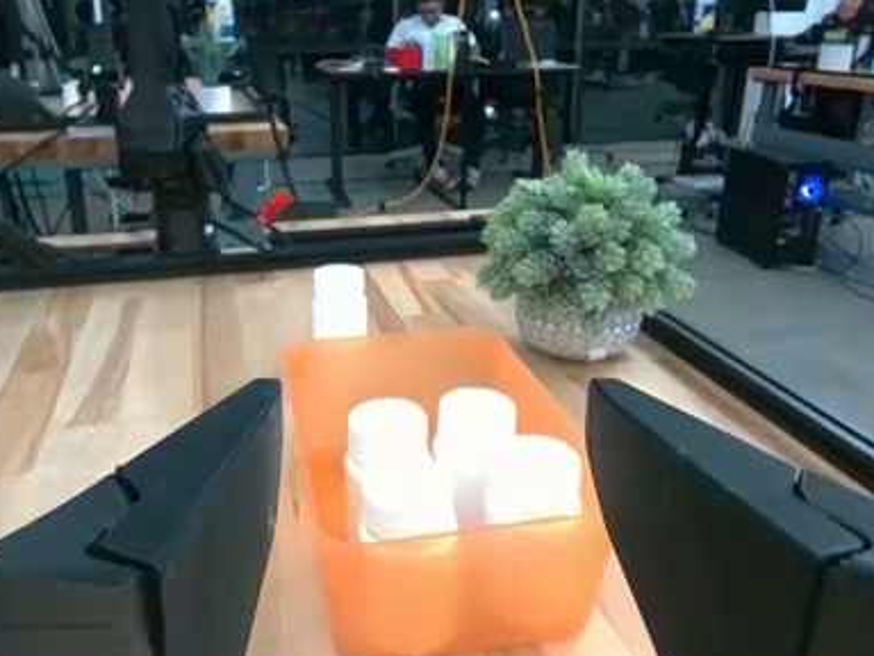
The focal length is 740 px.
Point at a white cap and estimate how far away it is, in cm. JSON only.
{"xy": [388, 420], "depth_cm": 34.0}
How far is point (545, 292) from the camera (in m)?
0.512
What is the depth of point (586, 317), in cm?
50.0
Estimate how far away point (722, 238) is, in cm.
367.1
